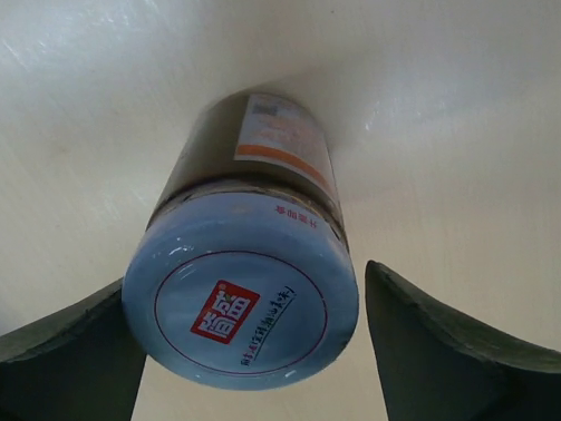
measured depth of the red-and-white-topped jar at pixel (241,305): 10.2 centimetres
the red-and-white-topped jar at pixel (241,305) to the point at (63,355) dist: 3.8 centimetres
the point at (300,72) depth estimate: 17.5 centimetres
the point at (113,119) camera range: 18.4 centimetres
farthest of the point at (126,346) and the point at (196,10): the point at (196,10)
the point at (423,160) camera range: 19.4 centimetres
